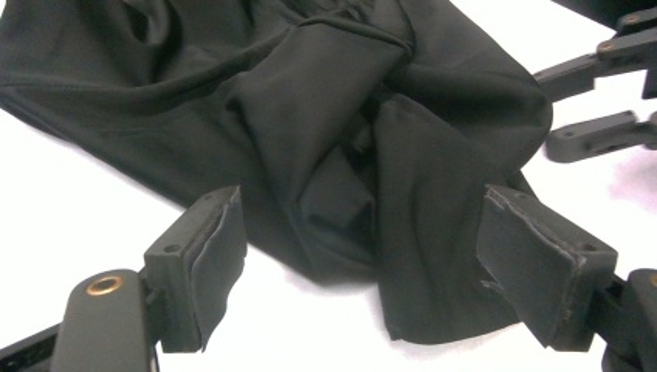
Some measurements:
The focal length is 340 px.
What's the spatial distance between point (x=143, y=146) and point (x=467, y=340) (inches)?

Estimated: 6.5 in.

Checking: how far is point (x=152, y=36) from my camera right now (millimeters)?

Approximately 198 mm.

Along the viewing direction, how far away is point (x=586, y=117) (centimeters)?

The camera is 26.3 cm from point (x=586, y=117).

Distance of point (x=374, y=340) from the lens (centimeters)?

It's 13.3 cm away.

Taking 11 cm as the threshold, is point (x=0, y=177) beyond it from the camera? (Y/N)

Y.

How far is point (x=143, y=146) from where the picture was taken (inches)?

Depth: 6.3 in.

